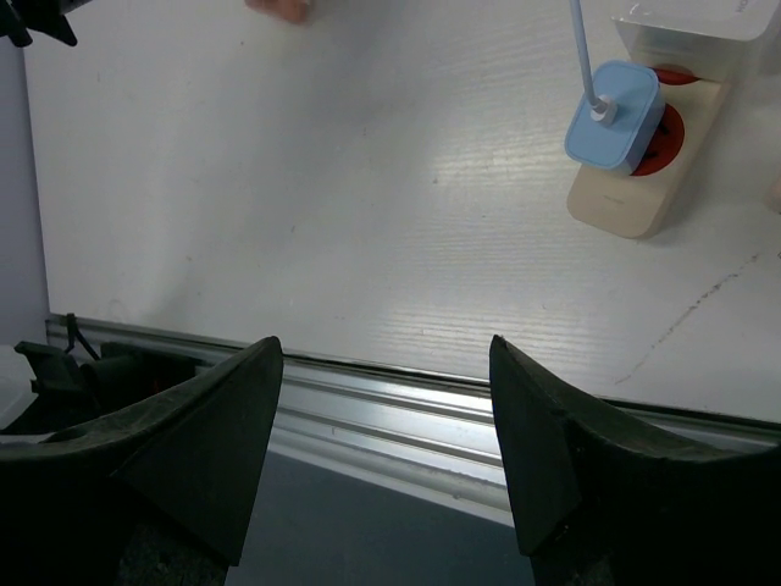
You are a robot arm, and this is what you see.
What forward distance along the approach axis separates the fingertips from the beige socket block at pixel (x=622, y=202)?
1: 2.3 inches 2: 1.2 inches 3: 4.4 inches 4: 0.6 inches

3

How far is the light blue adapter at pixel (x=614, y=116) in front of your fingers, counting only the gripper's forward direction?
1: 4.0 inches 2: 2.4 inches

1

I need to line up with the beige socket block at pixel (x=622, y=202). How far sideways?
1: right by 4.7 inches 2: left by 4.7 inches

1

Which direction, left or right, aligns the end effector with the light blue adapter at pixel (x=614, y=116)?
1: right 2: left

1

